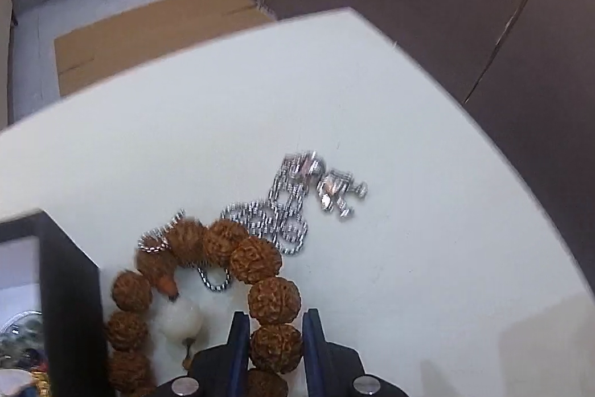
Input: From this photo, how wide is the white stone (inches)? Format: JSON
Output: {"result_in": 0.8}
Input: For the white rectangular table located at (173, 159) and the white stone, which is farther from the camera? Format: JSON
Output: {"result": "white rectangular table"}
